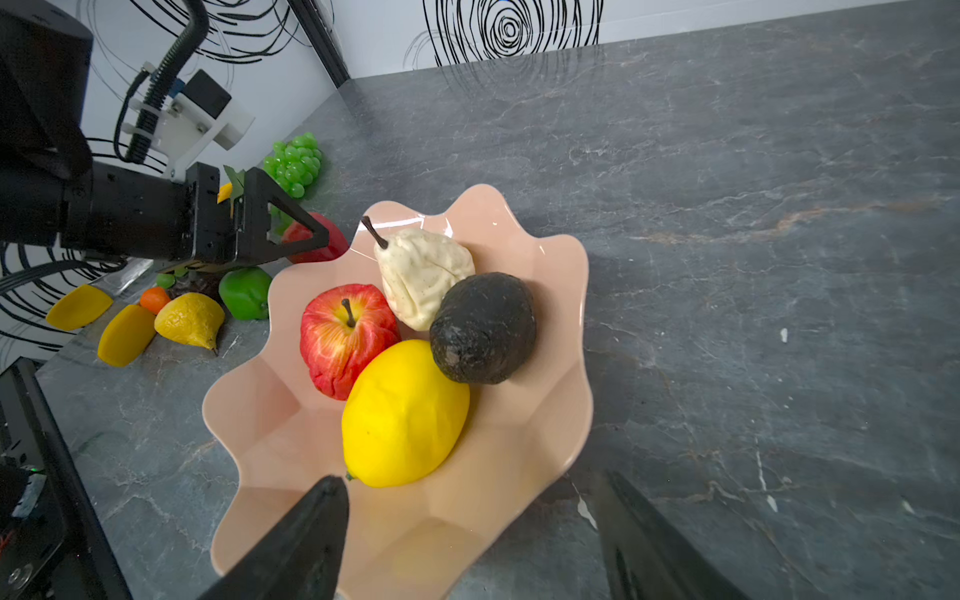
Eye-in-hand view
**Question:** Where is the dark avocado vertically relative to where my hand is pointing, in the wrist camera image?
**Answer:** Should be 0.4 cm up.

**Question:** Figure out whether the yellow lemon at (405, 413) lies left or right of the hand.
**Answer:** Left, judging by the image.

**Question:** The peach-pink wavy fruit bowl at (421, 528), left or right of the fingertips, and how much?
**Answer:** Looks like 2.3 cm to the left.

**Question:** In the tool frame, what's the up/down move from the current aim to the peach-pink wavy fruit bowl?
**Answer:** Go 8.7 cm down.

**Question:** Distance from the end of the fingers to the red apple at (348, 326), please.
**Answer:** It's 14.8 cm.

**Question:** Tell me the sideways distance I'd have to cover to line up with the dark avocado.
**Answer:** Probably 1.0 cm to the right.

**Question:** Would the dark avocado remain out ahead of the end effector after it moves 20 cm forward? (yes/no)
**Answer:** No.

